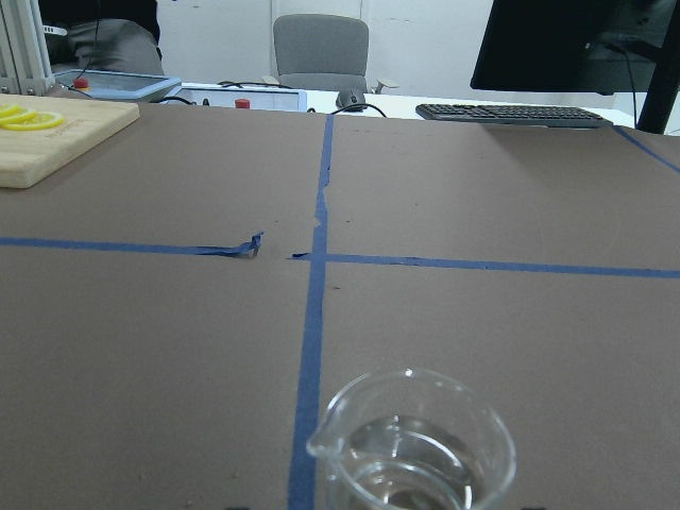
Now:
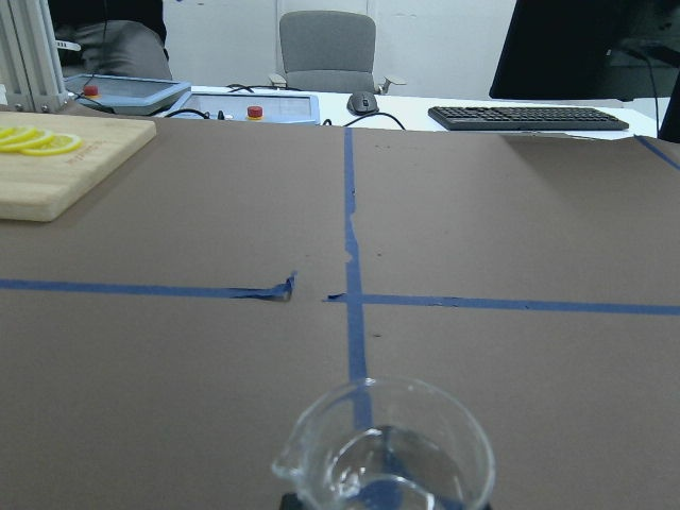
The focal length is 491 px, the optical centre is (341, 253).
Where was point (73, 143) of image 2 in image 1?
[55, 120]
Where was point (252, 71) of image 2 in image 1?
[246, 73]
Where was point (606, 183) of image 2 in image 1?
[578, 165]
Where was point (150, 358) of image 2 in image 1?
[112, 303]
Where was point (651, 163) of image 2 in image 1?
[625, 149]
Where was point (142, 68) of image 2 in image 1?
[135, 65]
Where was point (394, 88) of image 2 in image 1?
[387, 91]
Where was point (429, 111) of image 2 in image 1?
[417, 108]
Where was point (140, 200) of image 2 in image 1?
[117, 171]
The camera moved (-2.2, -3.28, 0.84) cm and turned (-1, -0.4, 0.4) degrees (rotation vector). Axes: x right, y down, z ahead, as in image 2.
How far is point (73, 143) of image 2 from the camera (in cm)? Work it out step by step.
In image 1: (55, 120)
Lens distortion: small
Corrected for the turn = (55, 120) rotated by (1, 0.4, -0.4) degrees = (57, 113)
Disparity in y = 113 − 143 = -30 px
Pixels from centre = 113 − 253 = -140 px
Depth = (focal length × move down − pixels from centre × move ahead) ÷ disparity = (491 × (-3.28) − (-140) × 0.84) ÷ (-30) = (-1610.48 − (-117.6)) ÷ (-30) = -1492.88 ÷ (-30) = 49.8 cm
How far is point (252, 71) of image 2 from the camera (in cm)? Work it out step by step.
In image 1: (246, 73)
Lens distortion: small
Corrected for the turn = (246, 73) rotated by (1, 0.4, -0.4) degrees = (248, 64)
Disparity in y = 64 − 71 = -7 px, too small to triangulate
Estimated depth ≈ 245.2 cm
